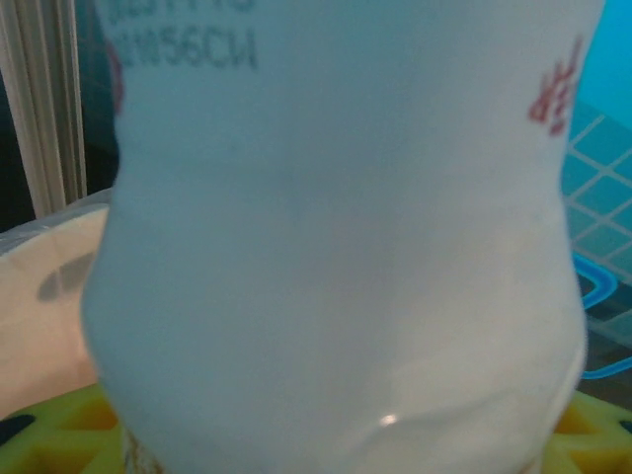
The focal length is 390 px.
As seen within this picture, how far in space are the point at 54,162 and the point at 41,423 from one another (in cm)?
39.7

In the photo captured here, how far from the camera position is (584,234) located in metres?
0.335

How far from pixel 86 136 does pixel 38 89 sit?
0.224ft

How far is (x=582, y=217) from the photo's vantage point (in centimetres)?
32.4

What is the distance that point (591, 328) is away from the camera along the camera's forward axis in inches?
16.27

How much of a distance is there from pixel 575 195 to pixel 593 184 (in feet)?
0.049

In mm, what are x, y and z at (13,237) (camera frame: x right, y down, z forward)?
(-131, 0, 165)

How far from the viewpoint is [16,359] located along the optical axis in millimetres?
193

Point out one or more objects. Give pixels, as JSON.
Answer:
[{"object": "white bottle", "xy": [336, 248]}]

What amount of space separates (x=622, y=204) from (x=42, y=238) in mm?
396

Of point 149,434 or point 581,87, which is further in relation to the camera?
point 581,87

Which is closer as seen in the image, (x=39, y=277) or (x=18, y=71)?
(x=39, y=277)

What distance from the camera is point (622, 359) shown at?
17.21 inches

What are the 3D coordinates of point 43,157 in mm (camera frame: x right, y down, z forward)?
(-262, -76, 366)

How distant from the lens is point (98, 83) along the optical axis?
0.335 metres

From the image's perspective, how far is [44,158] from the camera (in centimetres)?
36.7

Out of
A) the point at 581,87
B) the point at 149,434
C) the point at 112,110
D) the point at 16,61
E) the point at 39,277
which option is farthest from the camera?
the point at 112,110

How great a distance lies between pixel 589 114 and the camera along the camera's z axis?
10.50 inches
